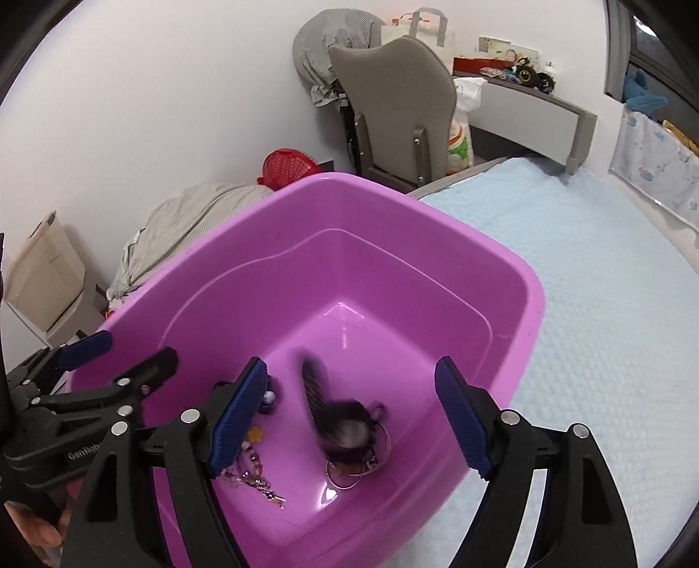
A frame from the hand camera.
### Please report the distance between the lens and the point at (208, 116). No need to be exact.
around 75 cm

### depth from camera for the purple plastic tub @ (524, 306)
No need to be exact.
around 15 cm

### For this image, determine the depth of the point at (192, 223). No need to be exact.
around 73 cm

### Tell me the distance between the black watch @ (340, 419) and the point at (501, 304). No need to be exact.
around 19 cm

### From the desk @ (534, 104), how far is the point at (543, 127)? No need to be exact.
around 8 cm

